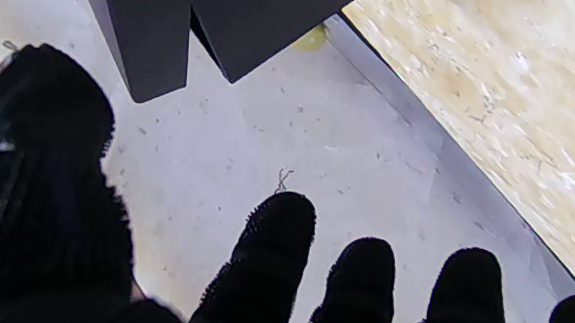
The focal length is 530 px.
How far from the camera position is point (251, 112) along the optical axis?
55.0 centimetres

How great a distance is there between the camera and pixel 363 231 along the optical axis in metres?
0.51

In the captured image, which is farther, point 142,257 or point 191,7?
point 142,257

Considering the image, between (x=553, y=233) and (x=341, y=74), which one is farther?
(x=341, y=74)

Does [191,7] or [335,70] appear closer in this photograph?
[191,7]

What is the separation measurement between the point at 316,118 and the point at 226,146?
0.317 ft

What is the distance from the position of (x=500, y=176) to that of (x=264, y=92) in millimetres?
244

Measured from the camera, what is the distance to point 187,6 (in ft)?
0.71

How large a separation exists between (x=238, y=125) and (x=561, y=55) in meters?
0.33

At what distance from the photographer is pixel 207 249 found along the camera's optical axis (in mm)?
498

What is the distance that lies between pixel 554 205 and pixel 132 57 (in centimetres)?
32.6

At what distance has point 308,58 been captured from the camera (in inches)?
22.51

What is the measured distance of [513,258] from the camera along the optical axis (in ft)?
1.71

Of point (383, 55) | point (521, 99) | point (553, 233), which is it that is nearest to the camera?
point (521, 99)

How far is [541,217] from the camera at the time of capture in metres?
0.43

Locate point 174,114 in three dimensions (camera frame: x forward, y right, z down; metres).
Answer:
(0.544, -0.116, -0.050)

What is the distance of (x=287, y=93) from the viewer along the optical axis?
1.829 ft

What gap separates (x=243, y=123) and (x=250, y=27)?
28.4 centimetres

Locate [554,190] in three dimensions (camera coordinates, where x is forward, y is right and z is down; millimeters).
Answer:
(387, 190, 20)

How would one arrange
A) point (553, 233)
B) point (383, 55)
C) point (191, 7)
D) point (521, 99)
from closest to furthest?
point (191, 7) → point (521, 99) → point (553, 233) → point (383, 55)

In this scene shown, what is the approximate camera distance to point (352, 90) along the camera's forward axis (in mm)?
560

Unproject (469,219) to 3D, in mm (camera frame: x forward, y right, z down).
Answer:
(525, 176, 55)

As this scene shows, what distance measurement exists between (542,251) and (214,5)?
0.43 meters
